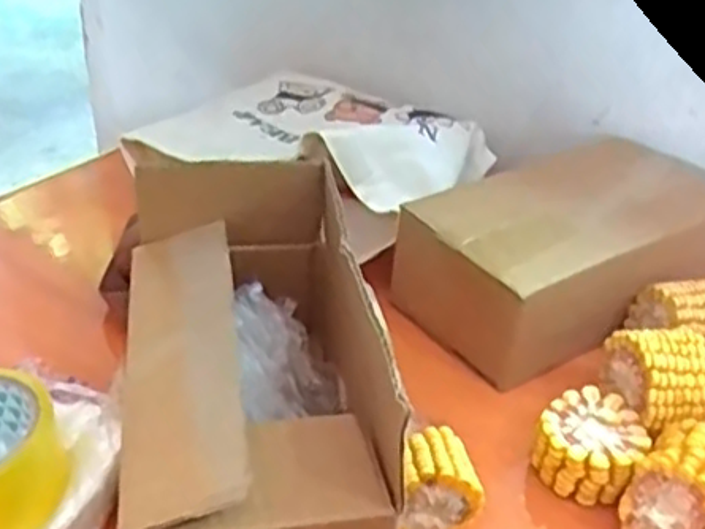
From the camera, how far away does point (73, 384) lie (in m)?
0.49

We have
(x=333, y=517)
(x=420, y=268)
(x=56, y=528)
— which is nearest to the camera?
(x=333, y=517)

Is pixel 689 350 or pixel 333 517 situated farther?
pixel 689 350

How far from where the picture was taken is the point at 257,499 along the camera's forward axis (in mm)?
359

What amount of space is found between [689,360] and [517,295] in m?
0.10

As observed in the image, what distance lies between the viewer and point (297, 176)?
0.51 m

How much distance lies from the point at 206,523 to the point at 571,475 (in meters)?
0.20

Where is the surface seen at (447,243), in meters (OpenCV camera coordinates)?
(0.057, -0.013, 0.545)

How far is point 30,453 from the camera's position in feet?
1.35

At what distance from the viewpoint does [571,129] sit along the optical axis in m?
0.75

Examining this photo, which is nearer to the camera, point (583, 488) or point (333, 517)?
point (333, 517)

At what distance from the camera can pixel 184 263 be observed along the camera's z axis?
49.7 cm

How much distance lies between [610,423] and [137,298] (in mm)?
262

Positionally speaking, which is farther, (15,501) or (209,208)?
(209,208)

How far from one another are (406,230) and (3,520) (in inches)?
11.50

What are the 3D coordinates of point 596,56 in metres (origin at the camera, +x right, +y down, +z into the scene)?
(0.187, -0.160, 0.695)

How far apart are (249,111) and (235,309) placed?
0.29 metres

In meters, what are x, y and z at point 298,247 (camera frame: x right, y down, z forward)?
(-0.032, -0.010, 0.541)

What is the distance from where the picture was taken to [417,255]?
22.57 inches

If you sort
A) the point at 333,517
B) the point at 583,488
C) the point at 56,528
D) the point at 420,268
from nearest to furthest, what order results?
the point at 333,517
the point at 56,528
the point at 583,488
the point at 420,268

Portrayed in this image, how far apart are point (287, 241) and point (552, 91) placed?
0.32 m

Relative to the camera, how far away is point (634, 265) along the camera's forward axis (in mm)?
555

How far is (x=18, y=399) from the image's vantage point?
0.46 meters
